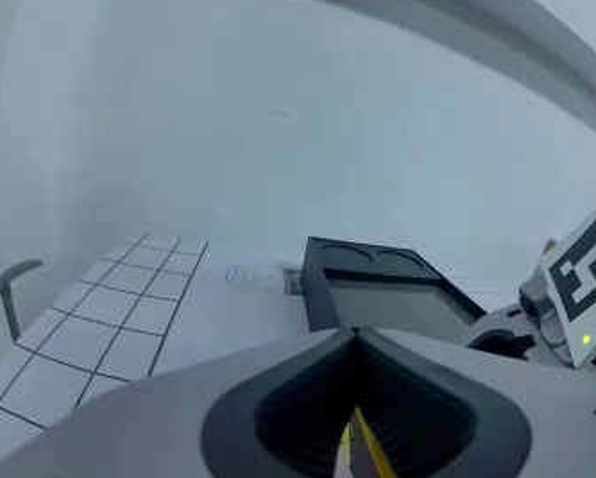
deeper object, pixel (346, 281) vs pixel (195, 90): Pixel (195, 90)
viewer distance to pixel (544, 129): 60.6 centimetres
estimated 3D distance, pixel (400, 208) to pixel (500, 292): 34.4 centimetres
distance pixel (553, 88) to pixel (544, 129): 15.4 centimetres
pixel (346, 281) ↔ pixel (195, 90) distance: 52.8 centimetres
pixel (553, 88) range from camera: 55.1 centimetres
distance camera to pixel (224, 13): 49.2 centimetres
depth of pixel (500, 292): 55.9 centimetres
